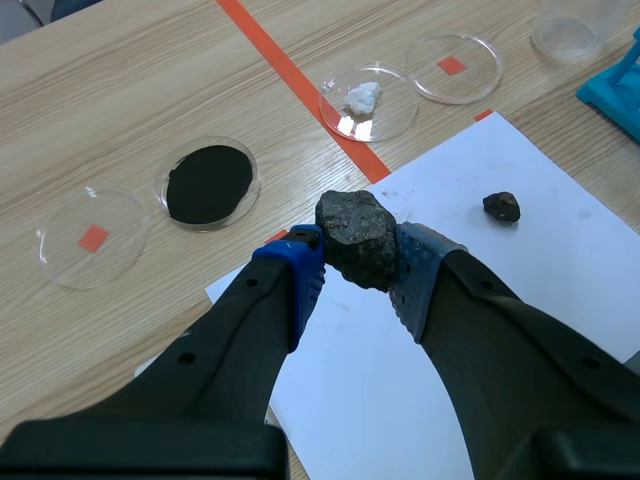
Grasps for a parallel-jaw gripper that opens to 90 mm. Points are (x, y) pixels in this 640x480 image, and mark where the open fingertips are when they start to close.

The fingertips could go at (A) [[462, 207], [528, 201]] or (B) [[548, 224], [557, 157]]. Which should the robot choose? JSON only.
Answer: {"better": "A", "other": "misses"}

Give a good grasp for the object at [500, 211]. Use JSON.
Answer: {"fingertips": [[478, 181], [522, 243]]}

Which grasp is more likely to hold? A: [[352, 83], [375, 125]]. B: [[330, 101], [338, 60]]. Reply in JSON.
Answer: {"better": "A", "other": "misses"}

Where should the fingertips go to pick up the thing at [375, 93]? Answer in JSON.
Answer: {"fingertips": [[361, 125], [364, 80]]}

